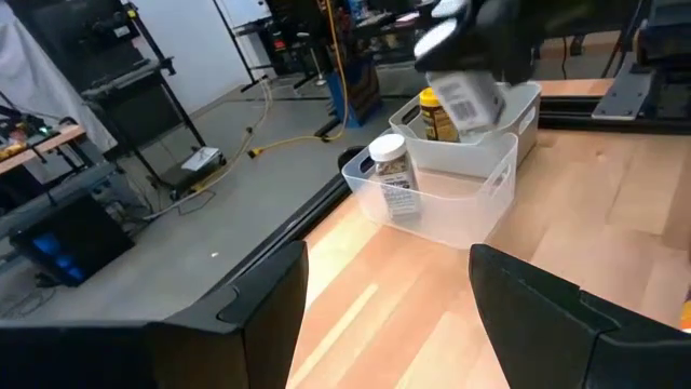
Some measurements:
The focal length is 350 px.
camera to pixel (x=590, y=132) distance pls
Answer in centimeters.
51.4 cm.
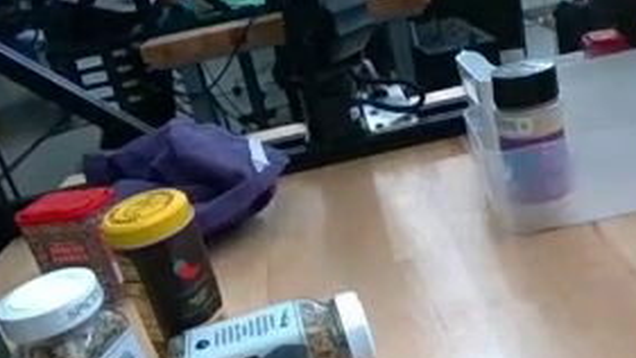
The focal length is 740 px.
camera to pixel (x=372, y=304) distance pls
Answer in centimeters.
48.0 cm.
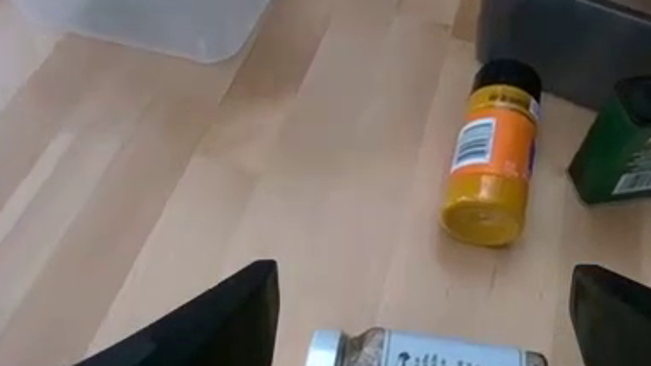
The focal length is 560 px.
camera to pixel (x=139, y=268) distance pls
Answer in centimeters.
32.7 cm.
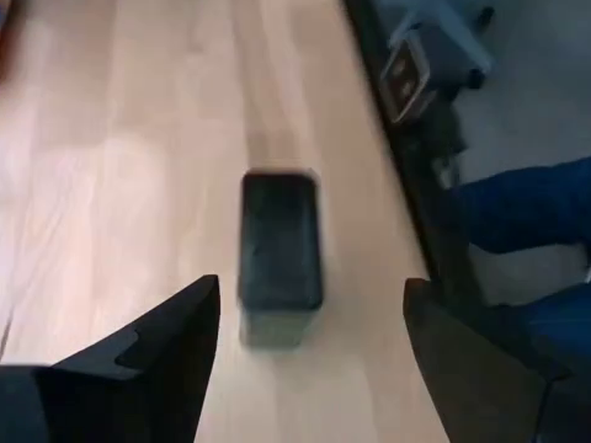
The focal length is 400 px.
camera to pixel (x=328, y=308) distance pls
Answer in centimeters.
22.9 cm.
